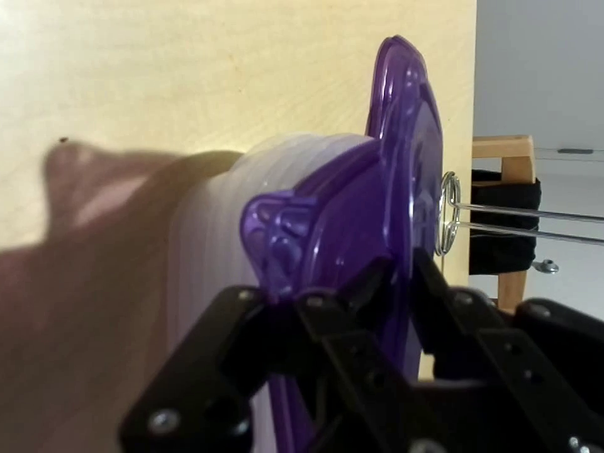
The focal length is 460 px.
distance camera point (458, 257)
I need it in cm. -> approximately 89.4 centimeters
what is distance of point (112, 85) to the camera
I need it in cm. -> approximately 20.2 centimeters
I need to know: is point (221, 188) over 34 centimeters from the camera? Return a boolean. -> false
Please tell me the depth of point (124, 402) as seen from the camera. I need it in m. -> approximately 0.228 meters
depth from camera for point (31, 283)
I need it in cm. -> approximately 18.2 centimeters
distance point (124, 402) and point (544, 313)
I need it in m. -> approximately 0.197 meters
